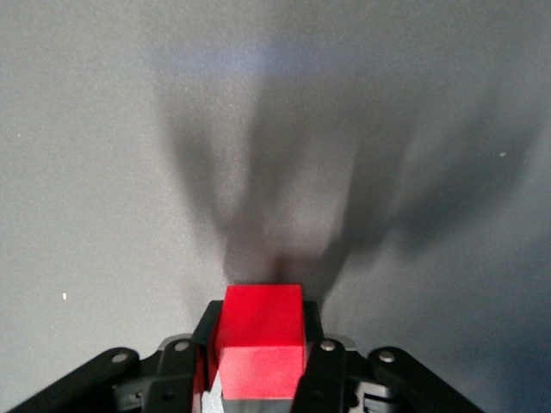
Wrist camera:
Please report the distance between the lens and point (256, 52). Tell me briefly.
About 11.0 cm from the camera.
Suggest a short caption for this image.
Gripper holding a red block
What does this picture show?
It shows a red block held between the black fingers of a gripper, in front of a plain grey surface.
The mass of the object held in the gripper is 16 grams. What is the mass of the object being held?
The held object has a mass of 16 grams.
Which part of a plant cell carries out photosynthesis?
The chloroplast
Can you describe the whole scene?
A black gripper at the bottom of the view holds a bright red block between its two fingers. Behind it is a plain grey surface with soft, overlapping shadows and a few tiny pale specks.
